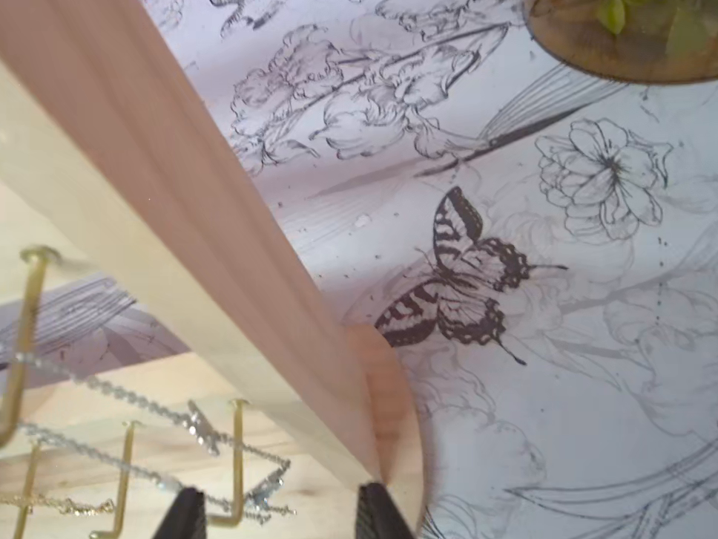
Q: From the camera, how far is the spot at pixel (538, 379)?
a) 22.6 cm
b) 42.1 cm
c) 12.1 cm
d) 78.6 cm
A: a
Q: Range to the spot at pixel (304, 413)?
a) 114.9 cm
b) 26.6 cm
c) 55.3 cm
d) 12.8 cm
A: d
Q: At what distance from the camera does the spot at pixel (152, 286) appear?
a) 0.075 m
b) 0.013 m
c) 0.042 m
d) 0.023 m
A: a
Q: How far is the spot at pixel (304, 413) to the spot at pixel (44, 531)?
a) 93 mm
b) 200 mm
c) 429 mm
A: b
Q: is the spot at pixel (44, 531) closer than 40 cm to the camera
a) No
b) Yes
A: b
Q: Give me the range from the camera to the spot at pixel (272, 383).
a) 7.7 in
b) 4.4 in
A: b
